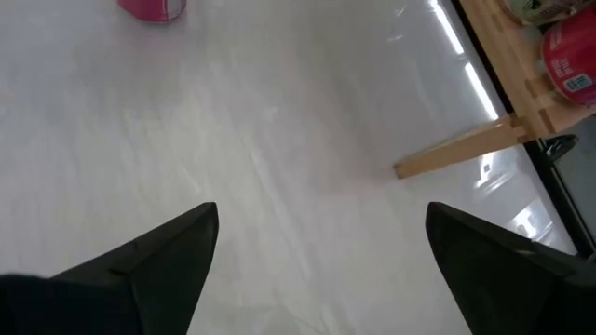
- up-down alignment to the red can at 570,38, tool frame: Up 66 mm.
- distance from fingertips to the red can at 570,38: 222 mm.
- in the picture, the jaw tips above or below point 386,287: Above.
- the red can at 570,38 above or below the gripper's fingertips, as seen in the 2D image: Above.
